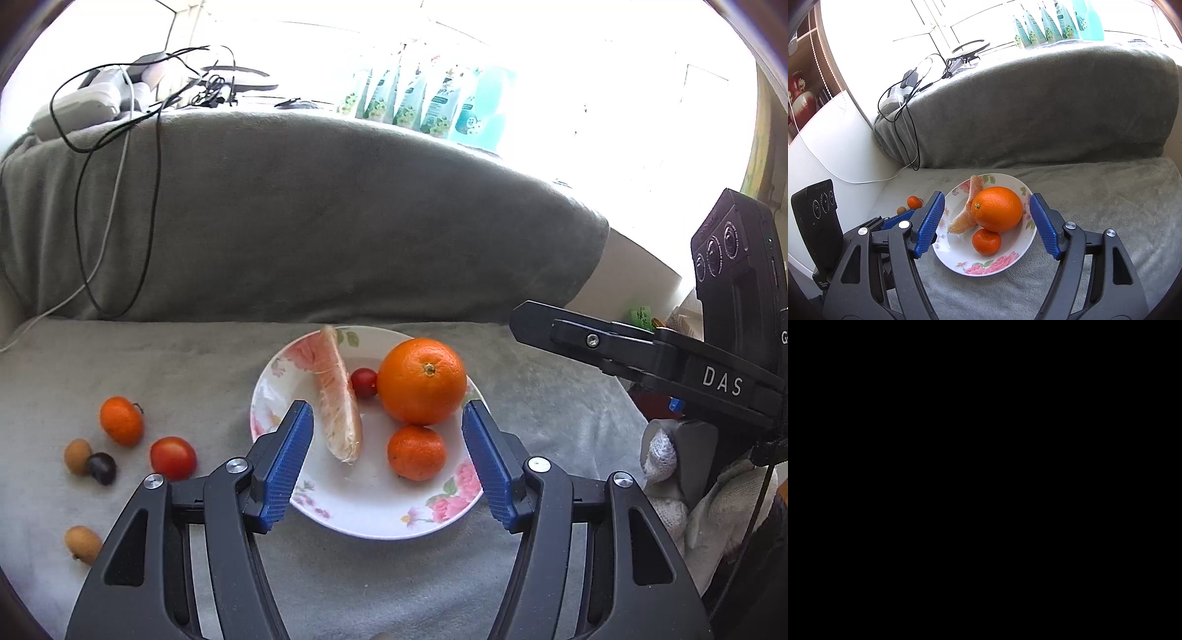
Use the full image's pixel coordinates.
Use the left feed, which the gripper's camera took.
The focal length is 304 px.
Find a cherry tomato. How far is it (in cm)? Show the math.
Location: (364, 381)
Opposite edges: (364, 367), (364, 399)
Span in the image = 399 - 367 = 32 px
Real span ~ 2.6 cm
Distance = focal length * real span / span in the image = 304 * 2.6 / 32 = 24.7 cm
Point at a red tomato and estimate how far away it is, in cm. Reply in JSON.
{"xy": [173, 458], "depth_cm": 14.1}
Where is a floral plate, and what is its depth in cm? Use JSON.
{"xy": [276, 394], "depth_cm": 20.0}
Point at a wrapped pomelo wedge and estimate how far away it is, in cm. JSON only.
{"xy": [340, 399], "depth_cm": 19.7}
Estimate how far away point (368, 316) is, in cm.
34.3
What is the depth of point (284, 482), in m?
0.079
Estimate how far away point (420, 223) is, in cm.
28.6
